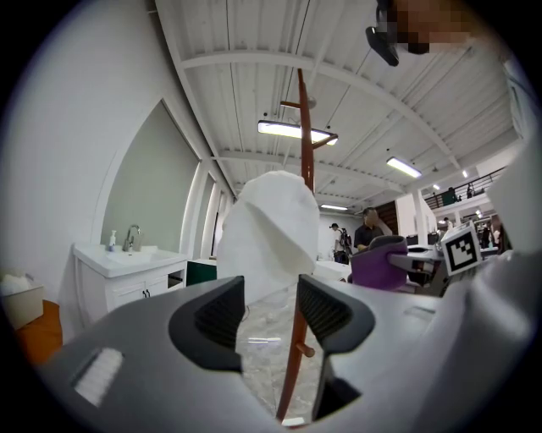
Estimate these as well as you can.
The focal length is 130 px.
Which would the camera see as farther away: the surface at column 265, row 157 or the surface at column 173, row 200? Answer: The surface at column 265, row 157
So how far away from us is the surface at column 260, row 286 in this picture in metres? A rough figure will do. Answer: 0.2 m
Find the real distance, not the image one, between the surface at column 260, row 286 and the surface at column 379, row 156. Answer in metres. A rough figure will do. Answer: 3.2 m
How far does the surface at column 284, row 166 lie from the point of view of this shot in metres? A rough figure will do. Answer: 2.6 m
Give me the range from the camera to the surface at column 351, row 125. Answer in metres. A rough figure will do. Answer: 1.6 m
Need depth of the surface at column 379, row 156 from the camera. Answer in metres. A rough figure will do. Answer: 2.1 m
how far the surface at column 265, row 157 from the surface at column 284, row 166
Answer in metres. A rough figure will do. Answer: 0.4 m
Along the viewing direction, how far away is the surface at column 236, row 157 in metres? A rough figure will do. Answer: 2.5 m
